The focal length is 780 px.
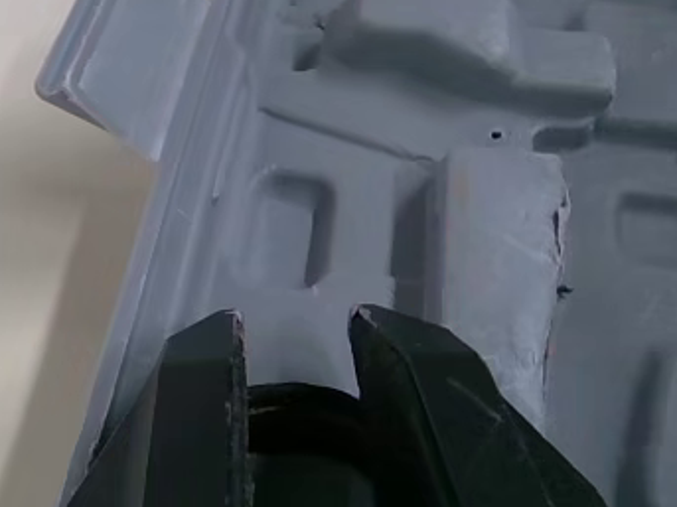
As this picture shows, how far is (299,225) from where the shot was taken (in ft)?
0.422

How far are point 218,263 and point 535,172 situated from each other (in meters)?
0.051

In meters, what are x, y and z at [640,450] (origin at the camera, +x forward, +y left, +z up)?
(0.109, -0.040, -0.026)

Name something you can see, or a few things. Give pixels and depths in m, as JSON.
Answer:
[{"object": "black tape roll", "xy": [289, 429], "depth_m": 0.099}]

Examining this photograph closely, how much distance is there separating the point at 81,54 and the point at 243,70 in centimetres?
3.3

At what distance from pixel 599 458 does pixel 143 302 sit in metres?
0.065

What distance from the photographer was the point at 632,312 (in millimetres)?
125

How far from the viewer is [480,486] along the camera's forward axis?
0.066 m

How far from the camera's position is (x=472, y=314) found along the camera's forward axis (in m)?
0.110

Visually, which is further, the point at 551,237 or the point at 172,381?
the point at 551,237

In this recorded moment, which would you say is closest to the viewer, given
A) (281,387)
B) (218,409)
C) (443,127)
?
(218,409)

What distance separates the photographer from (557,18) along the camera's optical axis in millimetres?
159

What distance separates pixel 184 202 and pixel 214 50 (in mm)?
30

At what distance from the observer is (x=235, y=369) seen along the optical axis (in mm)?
77

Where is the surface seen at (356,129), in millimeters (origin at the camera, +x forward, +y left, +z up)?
(138, -3, 22)

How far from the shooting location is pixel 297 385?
0.101 m

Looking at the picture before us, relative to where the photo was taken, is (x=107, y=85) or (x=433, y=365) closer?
(x=433, y=365)

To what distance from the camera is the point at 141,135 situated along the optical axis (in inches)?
4.48
